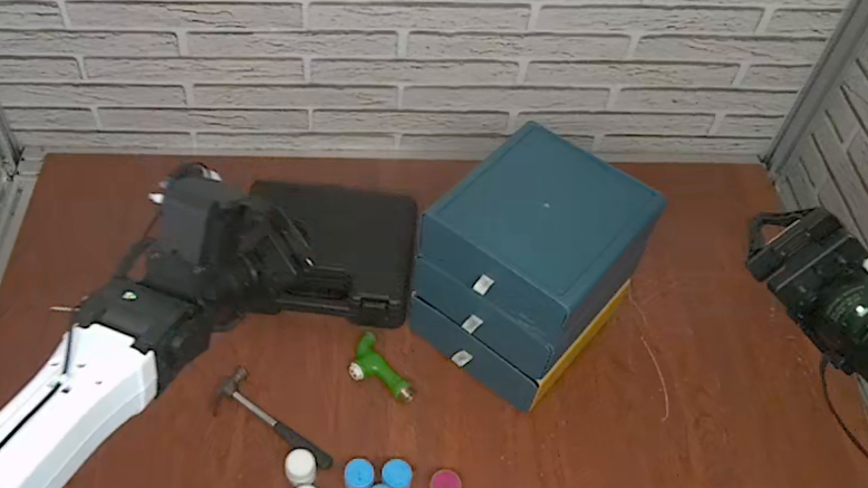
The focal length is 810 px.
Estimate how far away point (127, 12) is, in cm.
107.4
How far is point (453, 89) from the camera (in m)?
1.184
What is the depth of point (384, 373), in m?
0.989
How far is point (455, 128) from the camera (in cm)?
124.2
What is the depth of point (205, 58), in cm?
113.8
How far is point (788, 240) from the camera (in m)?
0.577
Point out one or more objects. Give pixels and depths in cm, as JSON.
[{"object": "black plastic tool case", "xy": [298, 247], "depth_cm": 74.9}]
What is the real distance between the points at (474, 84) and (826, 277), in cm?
67.9
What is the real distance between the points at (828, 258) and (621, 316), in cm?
49.6
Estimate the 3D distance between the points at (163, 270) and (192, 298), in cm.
3.2
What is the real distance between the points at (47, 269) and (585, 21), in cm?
80.3
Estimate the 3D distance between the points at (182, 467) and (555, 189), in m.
0.529
